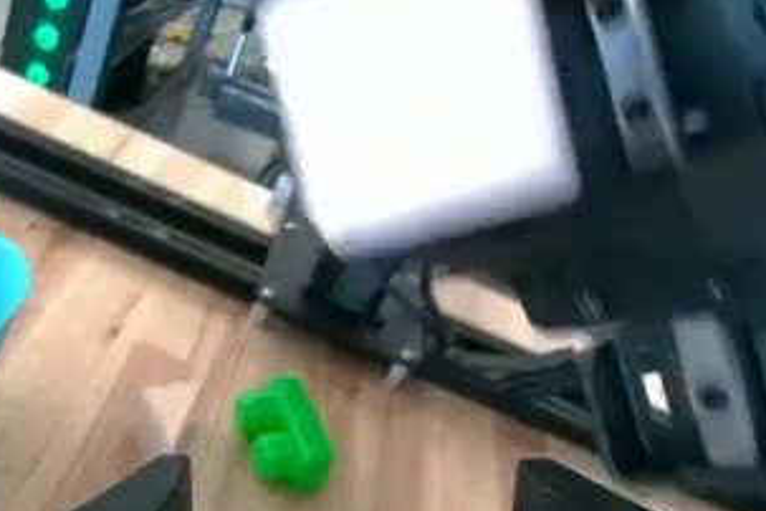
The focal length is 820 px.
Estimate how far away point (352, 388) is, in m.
0.556
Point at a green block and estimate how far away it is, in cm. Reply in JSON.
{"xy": [279, 421], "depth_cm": 46.3}
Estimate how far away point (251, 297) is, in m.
0.583
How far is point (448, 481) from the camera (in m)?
0.520
